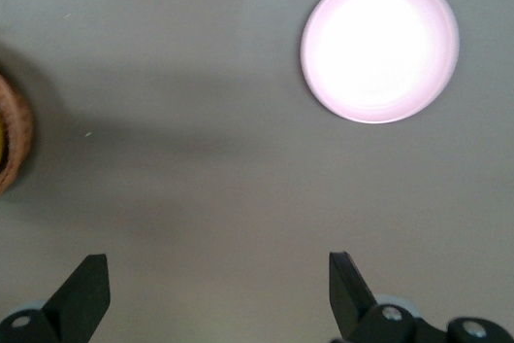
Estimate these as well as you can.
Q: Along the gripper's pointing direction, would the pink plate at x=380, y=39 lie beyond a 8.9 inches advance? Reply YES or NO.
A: YES
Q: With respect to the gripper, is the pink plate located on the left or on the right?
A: right
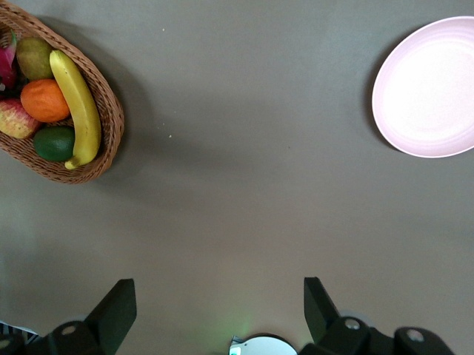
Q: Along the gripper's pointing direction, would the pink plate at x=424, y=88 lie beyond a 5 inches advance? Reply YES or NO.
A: YES
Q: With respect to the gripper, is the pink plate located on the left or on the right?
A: right
